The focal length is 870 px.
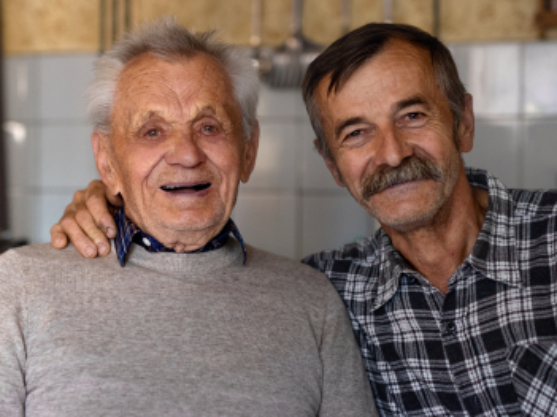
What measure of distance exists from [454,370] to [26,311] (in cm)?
64

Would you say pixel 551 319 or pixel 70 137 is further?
pixel 70 137

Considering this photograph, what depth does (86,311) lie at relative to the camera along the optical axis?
1.27 m

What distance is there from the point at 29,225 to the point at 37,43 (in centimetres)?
59

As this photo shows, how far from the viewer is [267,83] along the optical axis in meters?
2.59

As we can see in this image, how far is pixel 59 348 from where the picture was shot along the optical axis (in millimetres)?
1237

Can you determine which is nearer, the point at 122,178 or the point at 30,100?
the point at 122,178

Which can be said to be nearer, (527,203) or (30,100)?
(527,203)

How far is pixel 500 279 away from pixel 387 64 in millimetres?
370

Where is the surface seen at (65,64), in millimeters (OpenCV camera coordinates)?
(-677, -460, 2716)

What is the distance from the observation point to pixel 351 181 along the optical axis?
1390 millimetres

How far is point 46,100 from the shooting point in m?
2.73

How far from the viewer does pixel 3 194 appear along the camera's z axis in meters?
2.51

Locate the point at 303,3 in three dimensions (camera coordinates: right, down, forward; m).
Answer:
(0.08, -0.62, 2.62)

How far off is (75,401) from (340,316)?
1.47ft

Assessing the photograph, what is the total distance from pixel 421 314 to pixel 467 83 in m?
1.34

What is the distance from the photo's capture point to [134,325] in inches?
50.0

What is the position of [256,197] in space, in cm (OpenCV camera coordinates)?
(-7, -3, 265)

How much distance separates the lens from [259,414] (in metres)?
1.27

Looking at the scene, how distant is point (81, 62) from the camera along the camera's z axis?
8.89 ft

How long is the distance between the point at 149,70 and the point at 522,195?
2.06ft
